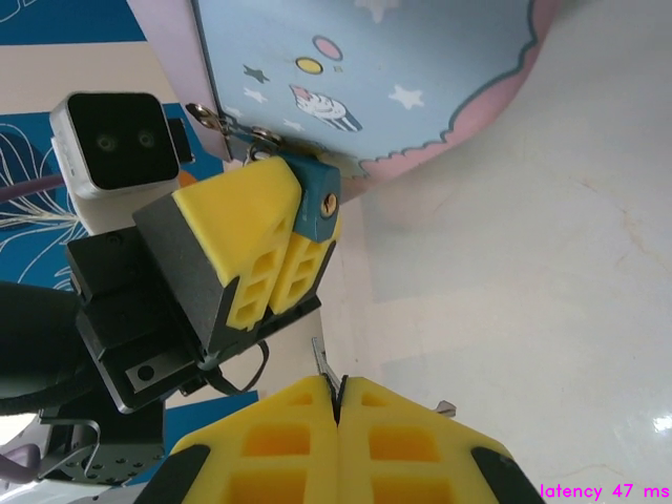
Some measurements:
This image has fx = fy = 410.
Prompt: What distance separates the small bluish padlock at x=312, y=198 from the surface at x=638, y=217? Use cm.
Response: 10.4 cm

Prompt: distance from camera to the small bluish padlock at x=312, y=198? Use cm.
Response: 13.2 cm

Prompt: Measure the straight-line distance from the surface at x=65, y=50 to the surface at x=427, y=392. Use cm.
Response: 77.5 cm

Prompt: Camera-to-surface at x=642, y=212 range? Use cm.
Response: 12.8 cm

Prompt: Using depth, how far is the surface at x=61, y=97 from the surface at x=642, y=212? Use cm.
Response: 82.1 cm

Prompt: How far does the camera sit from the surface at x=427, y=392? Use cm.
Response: 31.3 cm

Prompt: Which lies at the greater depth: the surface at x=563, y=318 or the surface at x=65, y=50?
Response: The surface at x=65, y=50

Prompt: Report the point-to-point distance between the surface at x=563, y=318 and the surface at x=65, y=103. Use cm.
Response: 22.1 cm

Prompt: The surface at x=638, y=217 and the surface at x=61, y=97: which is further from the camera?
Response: The surface at x=61, y=97

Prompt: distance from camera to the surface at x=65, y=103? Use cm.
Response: 16.6 cm

